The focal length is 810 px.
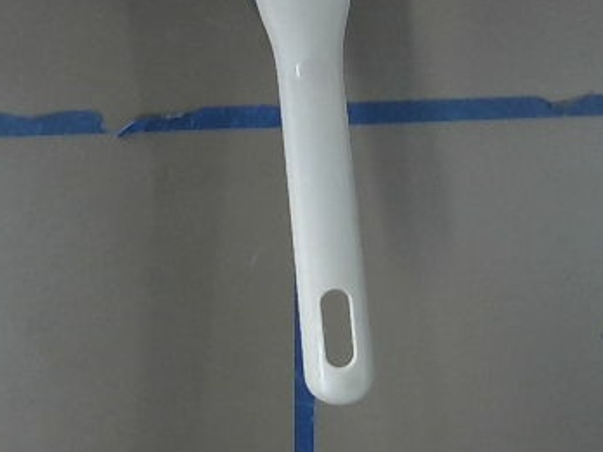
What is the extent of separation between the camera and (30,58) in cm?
31.7

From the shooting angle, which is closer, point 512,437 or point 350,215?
point 350,215

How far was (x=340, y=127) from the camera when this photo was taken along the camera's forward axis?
27.9 cm

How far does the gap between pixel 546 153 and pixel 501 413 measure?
13.4cm

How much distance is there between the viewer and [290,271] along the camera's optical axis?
362mm

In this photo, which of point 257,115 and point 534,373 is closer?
point 257,115

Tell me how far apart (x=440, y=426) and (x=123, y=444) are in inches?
6.11

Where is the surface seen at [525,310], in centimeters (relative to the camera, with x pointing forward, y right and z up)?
(38.7, 10.7, -4.1)

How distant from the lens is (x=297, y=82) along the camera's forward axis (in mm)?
277

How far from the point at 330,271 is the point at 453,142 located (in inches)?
4.28

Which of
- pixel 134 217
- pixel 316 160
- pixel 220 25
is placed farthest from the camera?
pixel 134 217

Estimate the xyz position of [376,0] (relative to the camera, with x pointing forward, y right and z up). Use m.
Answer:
(0.328, 0.031, 0.092)

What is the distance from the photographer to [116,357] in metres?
0.364

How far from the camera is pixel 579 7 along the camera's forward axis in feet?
1.125

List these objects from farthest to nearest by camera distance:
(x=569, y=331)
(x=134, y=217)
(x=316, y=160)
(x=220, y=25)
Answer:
(x=569, y=331)
(x=134, y=217)
(x=220, y=25)
(x=316, y=160)

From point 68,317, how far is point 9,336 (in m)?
0.027

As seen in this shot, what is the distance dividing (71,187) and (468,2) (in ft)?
0.598

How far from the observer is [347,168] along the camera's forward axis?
0.917 ft

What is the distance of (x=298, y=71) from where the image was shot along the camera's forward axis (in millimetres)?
277

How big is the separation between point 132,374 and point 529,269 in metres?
0.191

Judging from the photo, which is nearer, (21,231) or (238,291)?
(21,231)

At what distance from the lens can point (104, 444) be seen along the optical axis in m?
0.377

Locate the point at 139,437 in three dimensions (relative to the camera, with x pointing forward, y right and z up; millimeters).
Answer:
(379, -77, -100)
